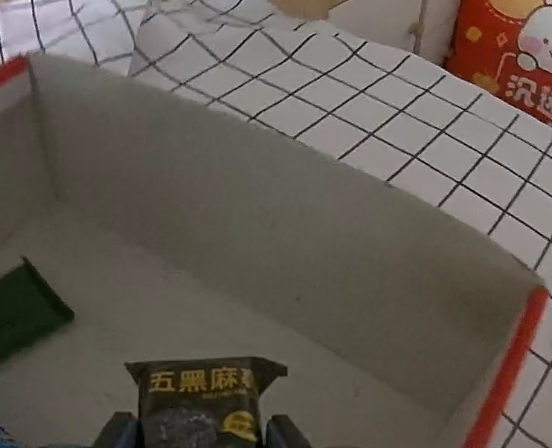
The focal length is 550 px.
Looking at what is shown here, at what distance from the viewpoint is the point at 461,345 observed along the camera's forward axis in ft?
0.707

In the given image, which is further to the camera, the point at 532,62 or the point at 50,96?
the point at 532,62

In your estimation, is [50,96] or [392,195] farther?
[50,96]

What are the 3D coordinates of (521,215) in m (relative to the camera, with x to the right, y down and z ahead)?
(0.172, -0.010, 0.360)

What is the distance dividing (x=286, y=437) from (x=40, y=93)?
244mm

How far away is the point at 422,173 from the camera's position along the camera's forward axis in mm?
379

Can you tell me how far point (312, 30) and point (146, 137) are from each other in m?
0.305

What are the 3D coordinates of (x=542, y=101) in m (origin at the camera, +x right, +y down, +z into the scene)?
(0.443, -0.212, 0.828)

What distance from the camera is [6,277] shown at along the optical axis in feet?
0.908

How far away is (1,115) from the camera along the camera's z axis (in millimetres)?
265

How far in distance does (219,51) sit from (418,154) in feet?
0.647

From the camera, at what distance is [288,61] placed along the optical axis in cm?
47.5

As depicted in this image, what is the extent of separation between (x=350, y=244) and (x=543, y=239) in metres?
0.192

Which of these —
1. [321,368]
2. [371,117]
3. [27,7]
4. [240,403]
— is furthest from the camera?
[27,7]

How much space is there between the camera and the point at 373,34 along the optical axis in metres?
0.654

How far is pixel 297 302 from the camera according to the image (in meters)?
0.263

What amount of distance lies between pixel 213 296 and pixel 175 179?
0.066 m

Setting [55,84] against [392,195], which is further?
[55,84]

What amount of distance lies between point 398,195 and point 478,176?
0.211 m

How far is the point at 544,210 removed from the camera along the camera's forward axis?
36.5 cm

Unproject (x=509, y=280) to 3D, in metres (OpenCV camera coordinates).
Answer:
(0.084, 0.018, 0.186)

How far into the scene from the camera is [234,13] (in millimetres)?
538

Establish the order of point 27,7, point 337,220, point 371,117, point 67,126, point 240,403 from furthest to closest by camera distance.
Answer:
point 27,7 → point 371,117 → point 67,126 → point 337,220 → point 240,403
